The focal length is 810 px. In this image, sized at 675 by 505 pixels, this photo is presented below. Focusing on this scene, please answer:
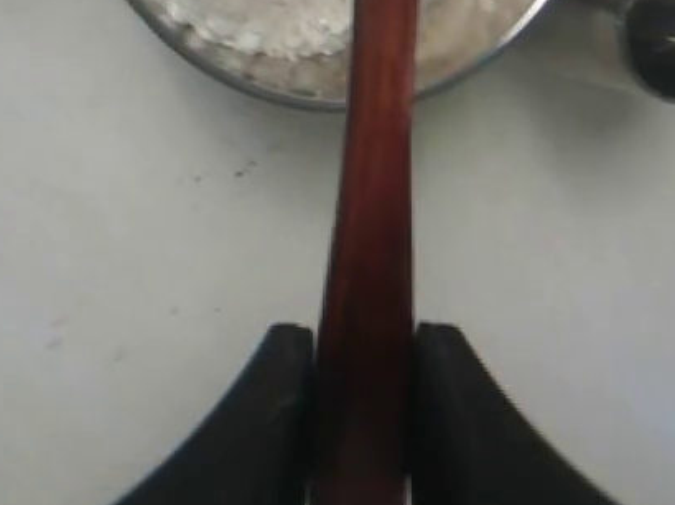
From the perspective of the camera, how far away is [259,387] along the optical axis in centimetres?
9.8

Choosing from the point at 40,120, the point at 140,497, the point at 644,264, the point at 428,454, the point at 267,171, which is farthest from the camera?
the point at 644,264

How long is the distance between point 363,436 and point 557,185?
246 millimetres

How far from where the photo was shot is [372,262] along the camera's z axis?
103 millimetres

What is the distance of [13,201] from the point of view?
9.63 inches

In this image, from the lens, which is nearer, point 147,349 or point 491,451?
point 491,451

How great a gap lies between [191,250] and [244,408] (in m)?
0.188

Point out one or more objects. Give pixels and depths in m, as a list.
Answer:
- dark reddish-brown wooden spoon (382, 51): 0.097 m
- wide steel bowl (257, 91): 0.190 m

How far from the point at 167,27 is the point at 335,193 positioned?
0.109 m

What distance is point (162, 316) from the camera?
28.2cm

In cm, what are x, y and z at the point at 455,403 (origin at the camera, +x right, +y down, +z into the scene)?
(1.3, 1.7, 9.4)

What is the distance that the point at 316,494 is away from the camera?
0.113m

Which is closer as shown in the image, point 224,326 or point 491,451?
point 491,451

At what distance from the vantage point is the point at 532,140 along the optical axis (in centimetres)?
31.7

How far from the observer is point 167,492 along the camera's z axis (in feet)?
0.253

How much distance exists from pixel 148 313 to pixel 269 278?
4.3 cm

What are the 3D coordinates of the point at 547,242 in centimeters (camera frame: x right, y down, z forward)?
(9.0, -0.4, 34.5)

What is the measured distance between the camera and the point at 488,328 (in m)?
0.353
